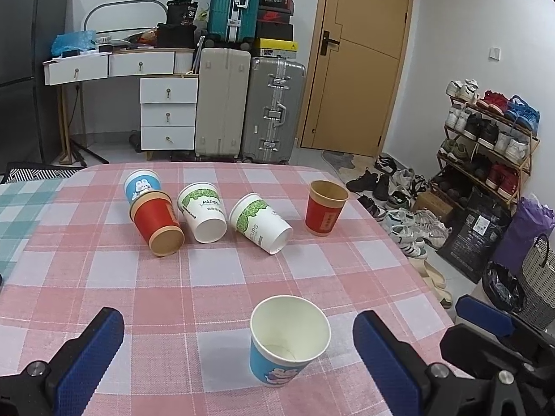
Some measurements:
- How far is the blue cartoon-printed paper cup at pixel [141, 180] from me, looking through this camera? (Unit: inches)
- The depth is 18.0 inches.
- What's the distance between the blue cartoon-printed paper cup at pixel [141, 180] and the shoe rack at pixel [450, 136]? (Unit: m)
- Around 2.118 meters, point to point.
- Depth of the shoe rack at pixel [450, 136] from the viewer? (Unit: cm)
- The camera is 149.9 centimeters from the shoe rack at pixel [450, 136].
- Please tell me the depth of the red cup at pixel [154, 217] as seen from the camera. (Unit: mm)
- Estimated at 388 millimeters.
